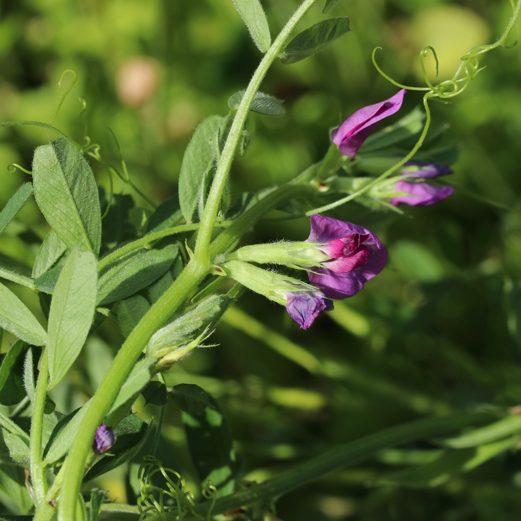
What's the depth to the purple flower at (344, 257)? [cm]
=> 15.2 cm
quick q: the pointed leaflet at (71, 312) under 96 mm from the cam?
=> no
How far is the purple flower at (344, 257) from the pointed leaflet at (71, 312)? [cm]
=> 4.4 cm
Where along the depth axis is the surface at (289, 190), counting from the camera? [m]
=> 0.168 m
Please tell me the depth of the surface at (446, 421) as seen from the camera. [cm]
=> 20.4 cm
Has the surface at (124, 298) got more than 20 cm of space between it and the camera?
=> no
